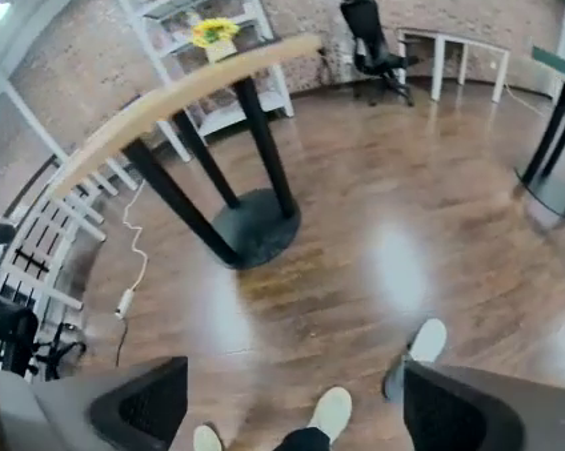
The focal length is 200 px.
| the slipper at pixel x=423, y=343 distance from viewpoint | 55.2 cm |
| pixel x=348, y=248 distance from viewpoint | 94.6 cm |
| pixel x=272, y=165 distance from viewpoint | 92.5 cm |
| pixel x=327, y=398 distance from viewpoint | 53.6 cm |
| pixel x=465, y=133 distance from viewpoint | 136.3 cm |
